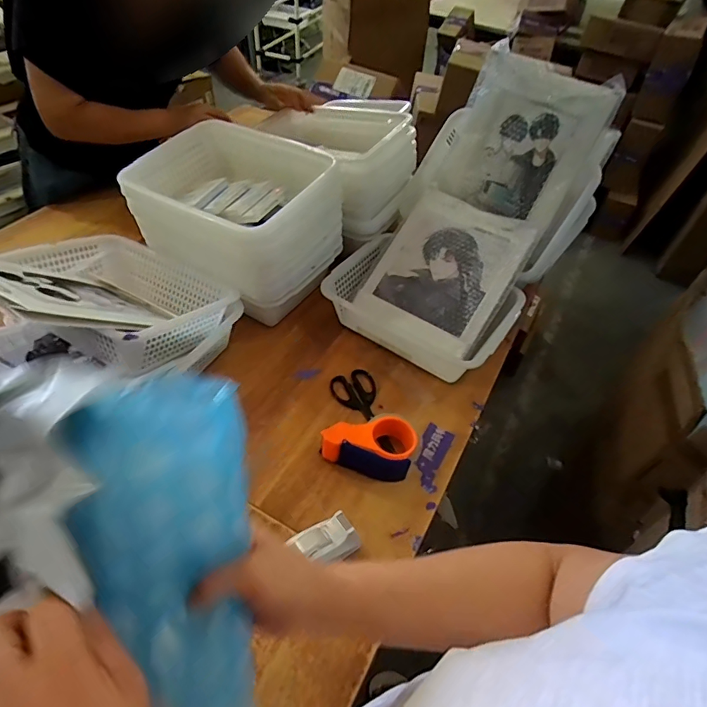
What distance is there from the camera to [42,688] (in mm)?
227

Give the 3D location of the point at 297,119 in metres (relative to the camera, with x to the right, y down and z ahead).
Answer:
(-0.136, -0.568, 1.140)

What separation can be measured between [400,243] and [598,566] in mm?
762

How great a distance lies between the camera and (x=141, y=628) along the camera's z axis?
1.006 ft

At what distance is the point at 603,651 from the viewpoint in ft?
0.740

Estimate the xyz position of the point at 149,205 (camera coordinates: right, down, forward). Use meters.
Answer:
(-0.368, -0.267, 0.847)

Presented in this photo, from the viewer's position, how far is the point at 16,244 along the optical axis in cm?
107.9

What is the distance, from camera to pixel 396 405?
0.881m

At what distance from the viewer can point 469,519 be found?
1.510 metres

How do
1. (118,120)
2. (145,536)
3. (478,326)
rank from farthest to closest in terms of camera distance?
(118,120) → (478,326) → (145,536)

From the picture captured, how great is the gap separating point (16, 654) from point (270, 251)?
0.682m

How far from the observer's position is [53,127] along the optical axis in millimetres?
977

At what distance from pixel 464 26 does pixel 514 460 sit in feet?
6.978

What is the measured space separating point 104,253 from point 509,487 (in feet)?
4.364

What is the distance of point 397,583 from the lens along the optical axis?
1.150 feet

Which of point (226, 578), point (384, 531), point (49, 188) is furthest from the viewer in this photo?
point (49, 188)

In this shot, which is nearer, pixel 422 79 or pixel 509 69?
pixel 509 69

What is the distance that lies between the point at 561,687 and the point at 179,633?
237 mm

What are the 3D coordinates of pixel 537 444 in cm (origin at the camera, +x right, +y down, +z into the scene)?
(66.5, 32.8, 169.7)

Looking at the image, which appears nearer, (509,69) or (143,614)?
(143,614)

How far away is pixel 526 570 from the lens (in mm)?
379

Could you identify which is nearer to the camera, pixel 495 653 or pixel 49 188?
pixel 495 653

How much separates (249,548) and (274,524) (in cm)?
38.0
